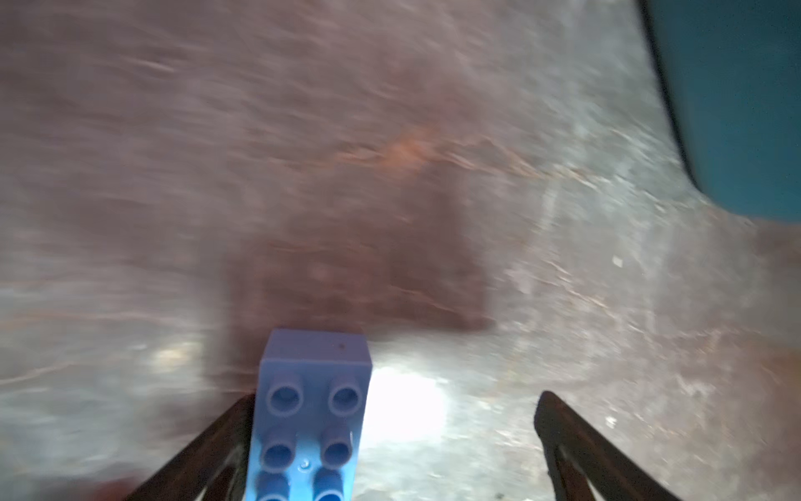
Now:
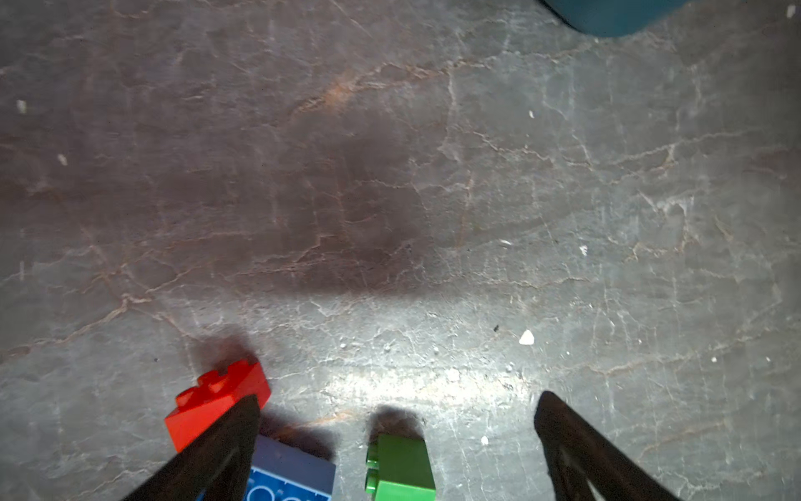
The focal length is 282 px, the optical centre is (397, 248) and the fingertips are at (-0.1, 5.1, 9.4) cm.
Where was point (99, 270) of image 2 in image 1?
out of view
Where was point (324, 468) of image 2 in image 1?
out of view
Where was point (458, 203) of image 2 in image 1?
[509, 346]
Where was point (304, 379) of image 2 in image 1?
out of view
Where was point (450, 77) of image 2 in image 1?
[553, 186]
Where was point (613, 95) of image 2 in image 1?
[693, 265]
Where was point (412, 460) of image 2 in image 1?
out of view
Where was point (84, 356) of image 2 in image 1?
out of view
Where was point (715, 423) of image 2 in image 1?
out of view
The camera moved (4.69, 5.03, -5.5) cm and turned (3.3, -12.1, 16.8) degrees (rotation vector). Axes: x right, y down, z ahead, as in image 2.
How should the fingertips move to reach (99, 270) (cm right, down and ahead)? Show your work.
Match in image 1: out of view, so can't triangulate
Depth by eye: about 14.8 cm
Right of the camera = (x - centre x) * depth / focal length = (99 - 397) * 14.8 / 282 = -15.6 cm
Down from the camera = (y - centre y) * depth / focal length = (270 - 248) * 14.8 / 282 = 1.2 cm
Offset = (right, down, depth) - fingertips = (-15.6, 1.2, 14.8) - (-0.1, 5.1, 9.4) = (-15.5, -3.9, 5.4) cm
If I closed now, would that point be between the fingertips? no
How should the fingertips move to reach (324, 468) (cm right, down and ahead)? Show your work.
Match in image 1: out of view, so can't triangulate
Depth by eye: about 15.4 cm
Right of the camera: about -4.0 cm
Down from the camera: about 11.2 cm
Offset = (right, down, depth) - fingertips = (-4.0, 11.2, 15.4) - (-0.1, 5.1, 9.4) = (-3.9, 6.1, 6.0) cm
If I closed now, would that point be between the fingertips? no
